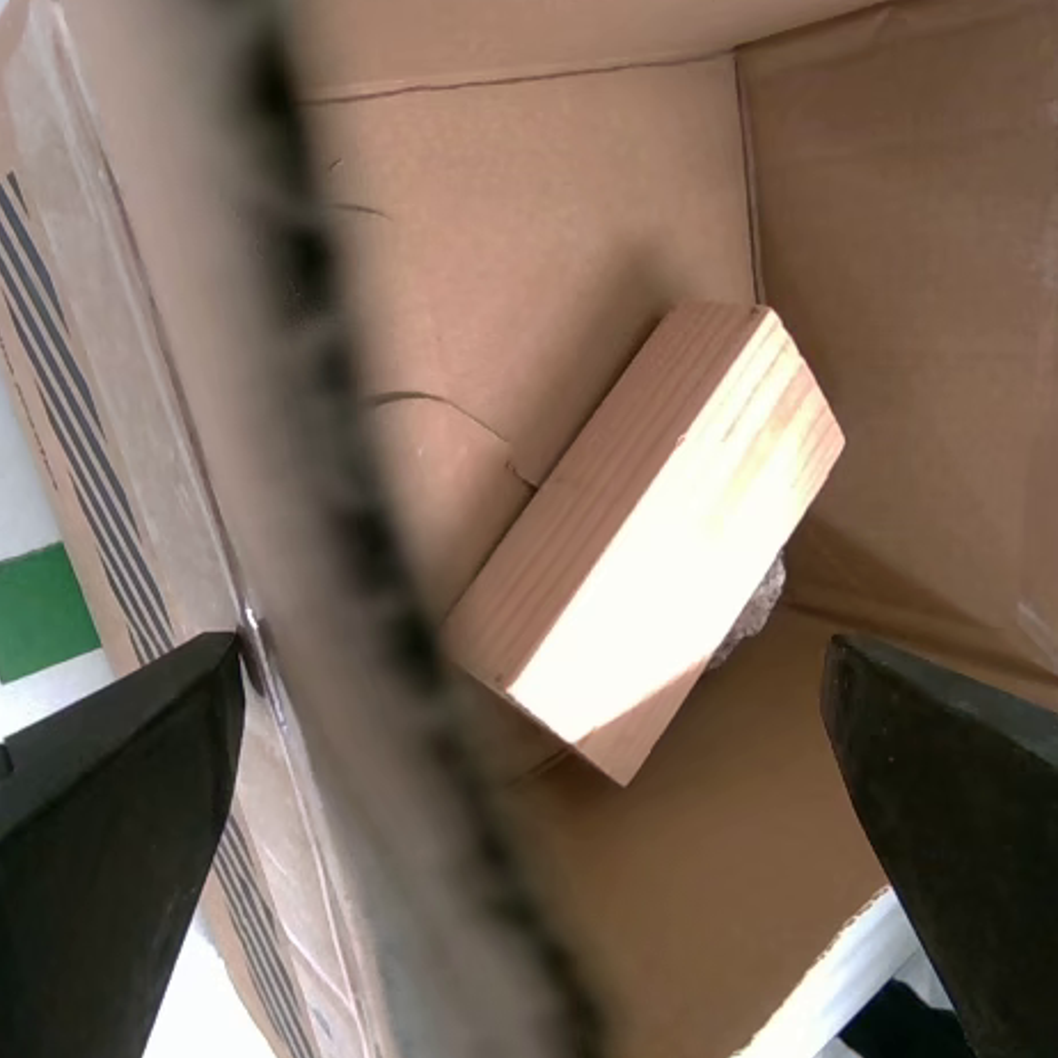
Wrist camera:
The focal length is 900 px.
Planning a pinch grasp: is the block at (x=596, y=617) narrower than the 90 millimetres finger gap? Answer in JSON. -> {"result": true}
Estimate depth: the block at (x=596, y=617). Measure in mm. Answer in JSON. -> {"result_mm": 227}
